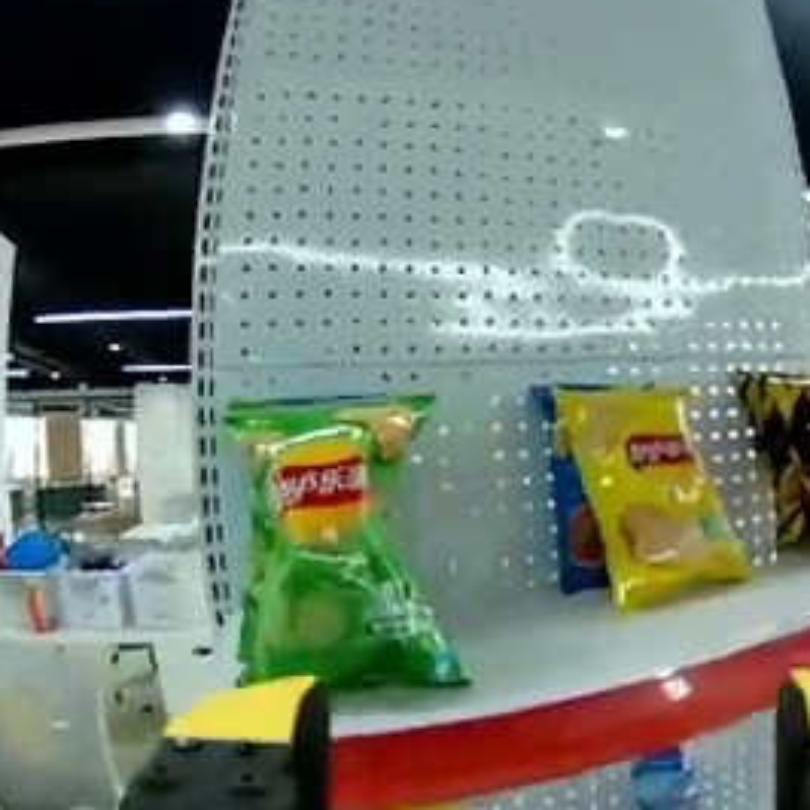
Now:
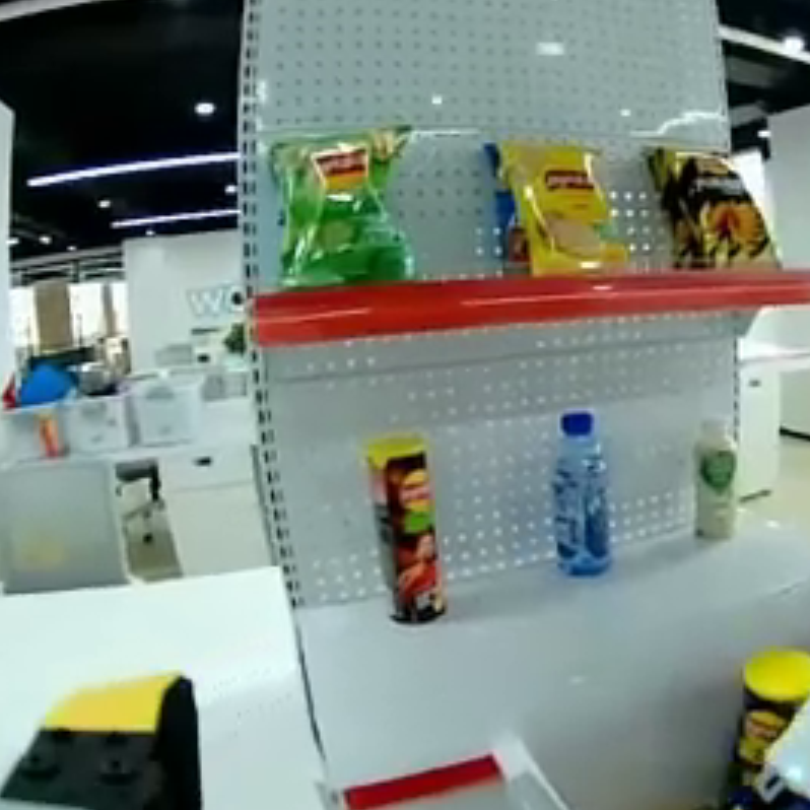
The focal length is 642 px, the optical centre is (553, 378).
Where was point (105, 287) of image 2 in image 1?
[117, 426]
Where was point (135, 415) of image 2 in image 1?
[130, 595]
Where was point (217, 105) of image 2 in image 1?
hidden
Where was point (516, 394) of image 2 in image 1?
hidden
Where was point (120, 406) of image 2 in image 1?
[114, 584]
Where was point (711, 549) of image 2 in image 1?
out of view
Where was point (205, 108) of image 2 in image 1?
hidden
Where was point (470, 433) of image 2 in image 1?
hidden
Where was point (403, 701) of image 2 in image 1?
out of view
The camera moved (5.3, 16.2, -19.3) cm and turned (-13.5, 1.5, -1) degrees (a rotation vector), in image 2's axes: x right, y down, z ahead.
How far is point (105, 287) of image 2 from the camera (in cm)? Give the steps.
Same point in image 1: (117, 426)
Lens distortion: too large to triangulate
Depth by eye ≈ 499.1 cm
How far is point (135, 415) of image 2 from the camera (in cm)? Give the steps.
Same point in image 1: (130, 595)
Lens distortion: too large to triangulate
Depth by eye ≈ 223.0 cm
